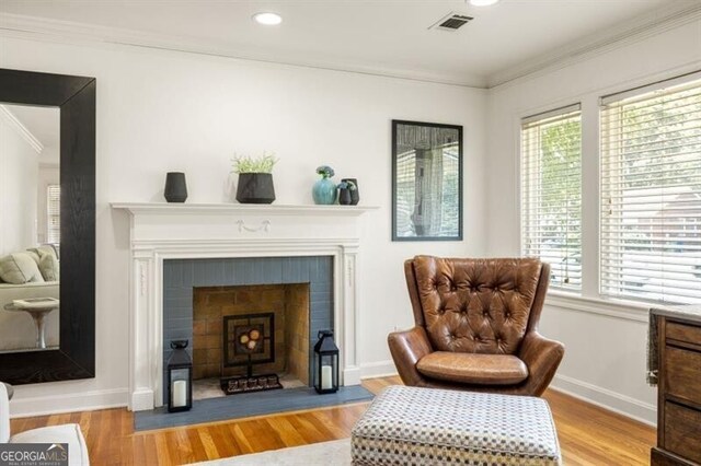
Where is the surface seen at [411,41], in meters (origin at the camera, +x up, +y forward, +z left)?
(1.36, 3.74, -0.43)

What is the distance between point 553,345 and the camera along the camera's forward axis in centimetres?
276

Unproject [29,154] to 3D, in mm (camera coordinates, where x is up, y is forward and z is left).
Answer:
(494, 3326, 2028)

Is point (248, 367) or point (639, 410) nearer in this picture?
point (639, 410)

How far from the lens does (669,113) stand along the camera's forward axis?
321 cm

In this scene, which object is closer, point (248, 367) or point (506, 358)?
point (506, 358)

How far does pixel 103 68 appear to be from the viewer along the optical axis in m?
3.51

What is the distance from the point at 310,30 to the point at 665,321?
2697 mm

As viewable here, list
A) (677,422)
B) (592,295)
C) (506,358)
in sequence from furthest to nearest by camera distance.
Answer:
(592,295) > (506,358) > (677,422)

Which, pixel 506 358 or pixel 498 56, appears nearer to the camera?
pixel 506 358

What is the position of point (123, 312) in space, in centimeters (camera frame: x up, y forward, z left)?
(-54, 357, 154)

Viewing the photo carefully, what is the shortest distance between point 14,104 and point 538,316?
3.48 metres

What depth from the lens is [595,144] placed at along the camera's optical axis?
3.65m

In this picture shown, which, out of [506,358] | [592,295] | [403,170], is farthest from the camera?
[403,170]

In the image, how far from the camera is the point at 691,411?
242 centimetres

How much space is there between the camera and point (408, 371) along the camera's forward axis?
2830mm

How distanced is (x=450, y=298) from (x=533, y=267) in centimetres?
54

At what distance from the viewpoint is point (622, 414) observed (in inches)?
134

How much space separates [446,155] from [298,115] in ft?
4.44

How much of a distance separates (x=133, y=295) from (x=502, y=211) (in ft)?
9.91

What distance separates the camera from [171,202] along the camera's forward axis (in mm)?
3527

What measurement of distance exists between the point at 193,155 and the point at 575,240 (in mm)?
2828

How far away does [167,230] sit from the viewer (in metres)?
3.54
